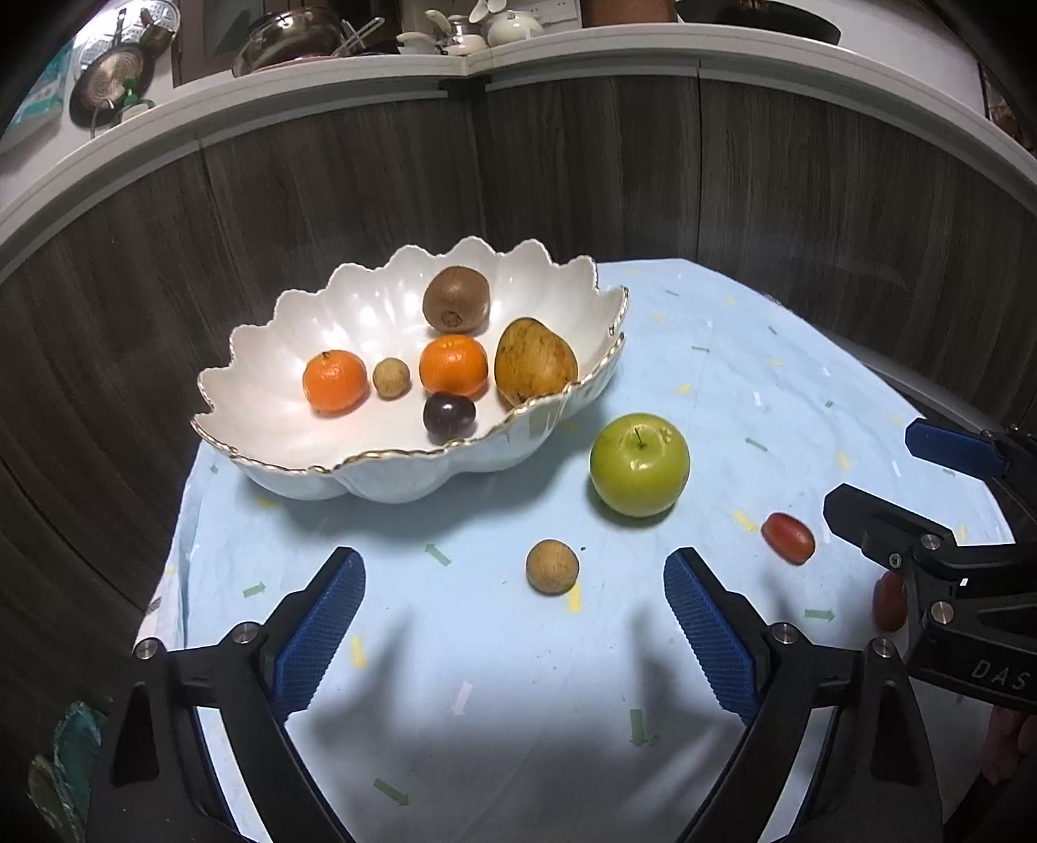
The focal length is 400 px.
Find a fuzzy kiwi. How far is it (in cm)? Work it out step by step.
Location: (455, 299)
Endpoints: (423, 299), (491, 301)
Size in pixels = sqrt((491 - 423)^2 + (301 - 299)^2) = 68 px
True size ≈ 5.4 cm
Depth = focal length * true size / size in pixels = 400 * 5.4 / 68 = 31.8 cm
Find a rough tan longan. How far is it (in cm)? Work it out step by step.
Location: (551, 566)
Endpoints: (525, 567), (579, 567)
Size in pixels = 579 - 525 = 54 px
True size ≈ 2.2 cm
Depth = focal length * true size / size in pixels = 400 * 2.2 / 54 = 16.3 cm
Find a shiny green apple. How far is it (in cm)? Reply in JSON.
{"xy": [639, 464], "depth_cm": 16.4}
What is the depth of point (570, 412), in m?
0.198
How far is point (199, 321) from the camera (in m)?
0.342
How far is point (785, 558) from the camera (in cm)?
15.3
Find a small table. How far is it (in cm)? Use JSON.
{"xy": [745, 362], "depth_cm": 27.3}
